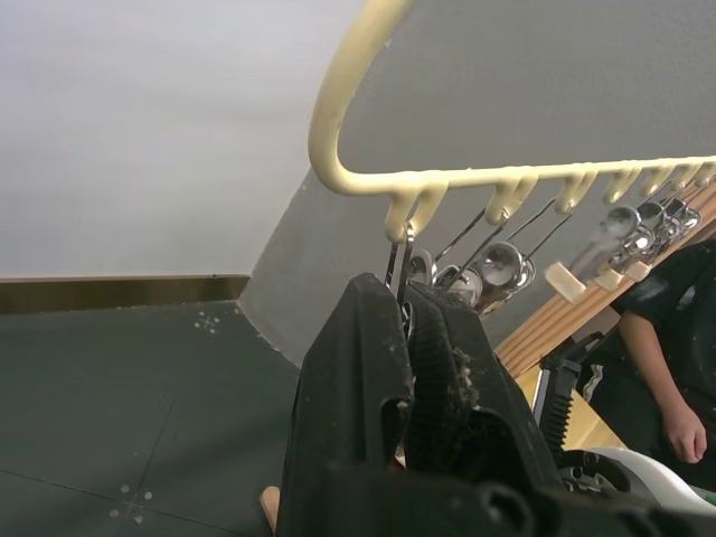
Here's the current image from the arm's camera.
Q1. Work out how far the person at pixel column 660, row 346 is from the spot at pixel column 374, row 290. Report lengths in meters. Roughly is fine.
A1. 1.16 meters.

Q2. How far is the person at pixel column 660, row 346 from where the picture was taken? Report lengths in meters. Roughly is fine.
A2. 1.00 meters.

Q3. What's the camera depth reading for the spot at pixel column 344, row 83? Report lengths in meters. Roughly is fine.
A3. 0.08 meters.

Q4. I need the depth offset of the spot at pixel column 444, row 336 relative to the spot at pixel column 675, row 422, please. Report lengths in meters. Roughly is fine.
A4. -0.87 meters.

